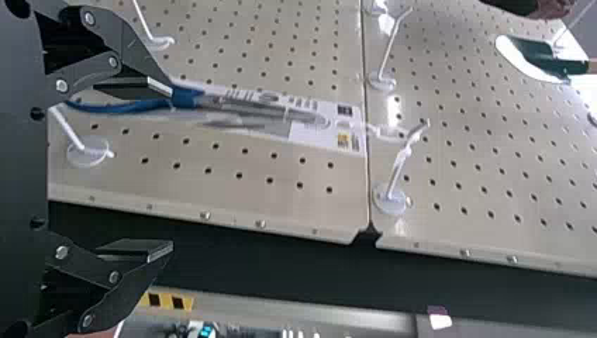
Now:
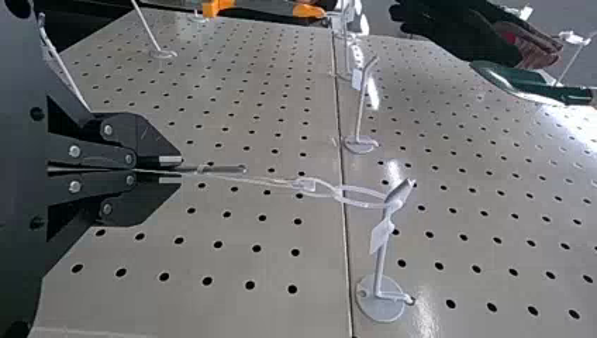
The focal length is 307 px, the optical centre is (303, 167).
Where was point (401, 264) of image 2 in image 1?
[406, 178]
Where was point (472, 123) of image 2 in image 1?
[478, 68]
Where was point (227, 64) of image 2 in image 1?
out of view
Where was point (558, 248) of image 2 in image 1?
[520, 176]
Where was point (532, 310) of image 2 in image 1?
[490, 214]
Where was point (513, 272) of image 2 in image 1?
[484, 190]
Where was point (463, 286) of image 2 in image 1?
[447, 196]
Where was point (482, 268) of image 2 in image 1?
[462, 185]
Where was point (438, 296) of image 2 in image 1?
[429, 201]
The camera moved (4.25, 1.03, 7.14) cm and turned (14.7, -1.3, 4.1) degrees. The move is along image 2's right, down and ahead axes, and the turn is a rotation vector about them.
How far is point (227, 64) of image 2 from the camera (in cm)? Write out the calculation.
In image 1: out of view, so can't triangulate
Estimated depth ≈ 45.6 cm
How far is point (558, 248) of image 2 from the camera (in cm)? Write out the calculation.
In image 1: (520, 176)
Lens distortion: small
With the camera's turn undone = (520, 176) rotated by (-14.7, 1.3, -4.1) degrees = (542, 241)
Shift in x = 542 − 558 = -16 px
Pixels from centre = 542 − 303 = 239 px
Depth = (focal length × move right − pixels from centre × move ahead) / shift = (307 × 4.25 − 239 × 7.14) / (-16) = (1304.75 − 1706.46) / (-16) = -401.71 / (-16) = 25.1 cm
